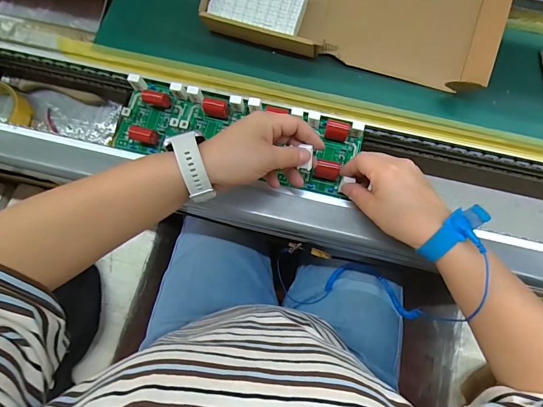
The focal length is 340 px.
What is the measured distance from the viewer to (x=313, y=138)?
34.6cm

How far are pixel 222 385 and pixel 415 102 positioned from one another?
14.45 inches

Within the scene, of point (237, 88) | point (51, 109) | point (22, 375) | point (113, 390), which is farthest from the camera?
point (51, 109)

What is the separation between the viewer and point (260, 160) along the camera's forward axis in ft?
1.022

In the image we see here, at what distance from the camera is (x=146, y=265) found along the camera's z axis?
0.620 m

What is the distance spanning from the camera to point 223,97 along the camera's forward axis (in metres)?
0.435

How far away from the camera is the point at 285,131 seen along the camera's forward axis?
33.5 cm

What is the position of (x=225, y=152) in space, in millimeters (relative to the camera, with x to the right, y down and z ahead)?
(-39, -45, 305)

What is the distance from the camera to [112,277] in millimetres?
608

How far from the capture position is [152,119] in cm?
43.4

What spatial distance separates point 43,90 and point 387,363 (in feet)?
2.130

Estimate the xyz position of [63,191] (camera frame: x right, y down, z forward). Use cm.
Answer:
(-17.5, -1.0, 30.1)

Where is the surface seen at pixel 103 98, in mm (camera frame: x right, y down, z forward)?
(-245, -154, 519)

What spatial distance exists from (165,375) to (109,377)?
0.042 meters

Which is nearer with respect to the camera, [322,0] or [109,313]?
[322,0]

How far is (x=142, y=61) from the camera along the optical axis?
439 mm

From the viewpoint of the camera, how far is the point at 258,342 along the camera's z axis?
0.295 m

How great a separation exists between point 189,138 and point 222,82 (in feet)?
0.513

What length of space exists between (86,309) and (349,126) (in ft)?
1.662

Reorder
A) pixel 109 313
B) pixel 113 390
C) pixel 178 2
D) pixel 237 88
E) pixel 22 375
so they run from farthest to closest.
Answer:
1. pixel 109 313
2. pixel 178 2
3. pixel 237 88
4. pixel 22 375
5. pixel 113 390

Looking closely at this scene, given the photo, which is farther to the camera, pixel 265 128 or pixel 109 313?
pixel 109 313

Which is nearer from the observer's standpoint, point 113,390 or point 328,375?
point 113,390

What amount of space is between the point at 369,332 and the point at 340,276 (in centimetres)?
8.9
